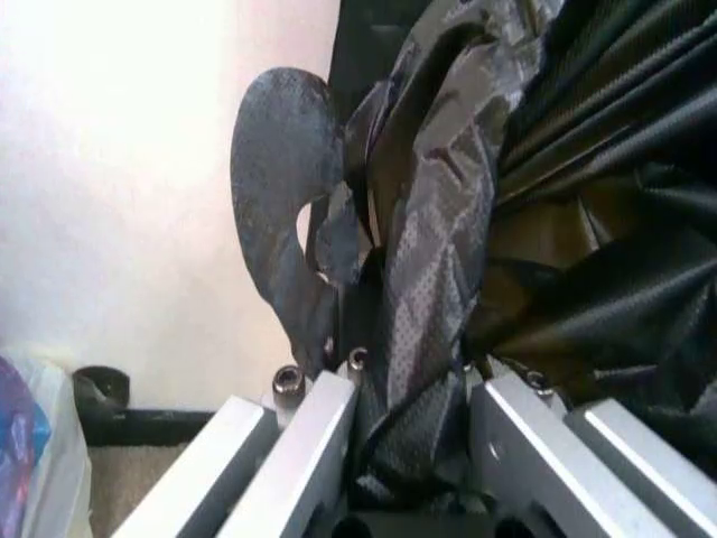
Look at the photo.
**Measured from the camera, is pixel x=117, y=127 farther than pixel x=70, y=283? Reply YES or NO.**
NO.

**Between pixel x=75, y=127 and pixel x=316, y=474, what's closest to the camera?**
Pixel x=316, y=474.

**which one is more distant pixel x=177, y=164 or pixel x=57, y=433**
Pixel x=57, y=433.

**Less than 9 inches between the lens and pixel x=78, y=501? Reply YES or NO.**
NO.

